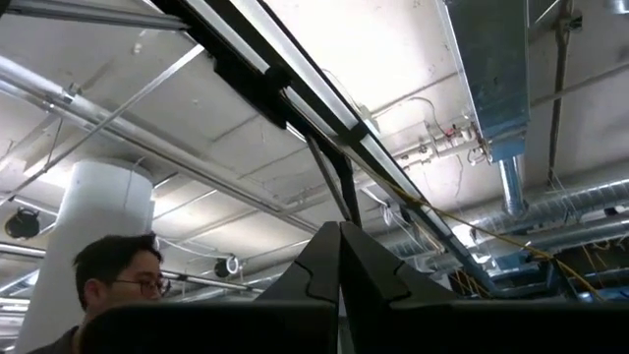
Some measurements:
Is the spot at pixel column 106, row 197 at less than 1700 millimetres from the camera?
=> no
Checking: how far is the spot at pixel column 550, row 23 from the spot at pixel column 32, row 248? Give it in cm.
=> 541.5 centimetres
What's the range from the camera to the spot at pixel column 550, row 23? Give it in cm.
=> 235.8 centimetres
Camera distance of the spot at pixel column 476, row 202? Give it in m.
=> 4.849 metres
